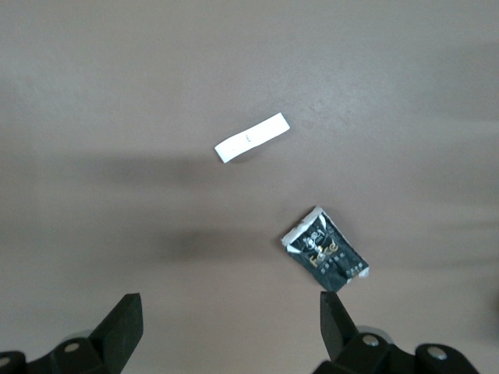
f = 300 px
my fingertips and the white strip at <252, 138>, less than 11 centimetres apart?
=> no
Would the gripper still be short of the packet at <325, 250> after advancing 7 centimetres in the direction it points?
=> yes
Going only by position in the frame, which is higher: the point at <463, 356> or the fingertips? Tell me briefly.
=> The fingertips are higher in the frame.
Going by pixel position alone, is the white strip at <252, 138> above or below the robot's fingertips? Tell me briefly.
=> The white strip at <252, 138> appears above the robot's fingertips in the photo.
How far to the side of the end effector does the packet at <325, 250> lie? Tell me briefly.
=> Roughly 8.1 centimetres right for the packet at <325, 250>.
